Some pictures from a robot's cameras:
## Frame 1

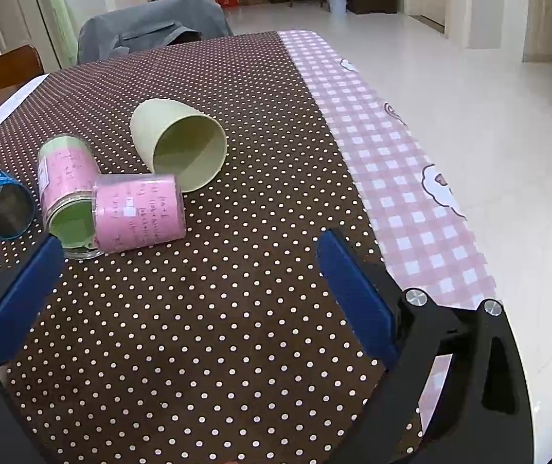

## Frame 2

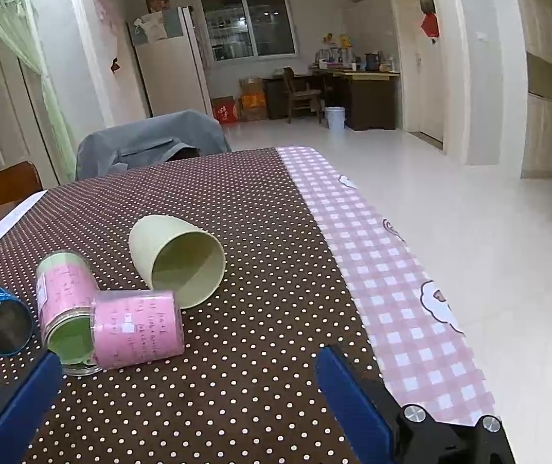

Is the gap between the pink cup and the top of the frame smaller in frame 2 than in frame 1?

No

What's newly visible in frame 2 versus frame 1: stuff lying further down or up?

Up

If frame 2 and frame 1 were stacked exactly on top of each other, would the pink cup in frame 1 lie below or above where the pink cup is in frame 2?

Above

